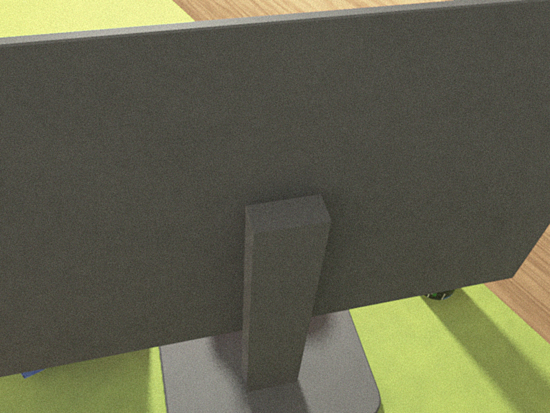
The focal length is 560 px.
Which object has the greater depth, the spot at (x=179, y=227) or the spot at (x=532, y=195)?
The spot at (x=532, y=195).
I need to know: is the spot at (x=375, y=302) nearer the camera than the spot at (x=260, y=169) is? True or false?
False.
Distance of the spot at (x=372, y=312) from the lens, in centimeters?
66.3 centimetres.
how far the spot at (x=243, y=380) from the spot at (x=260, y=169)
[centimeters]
30.3 centimetres.
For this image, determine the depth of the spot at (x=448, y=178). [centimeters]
42.7 centimetres.
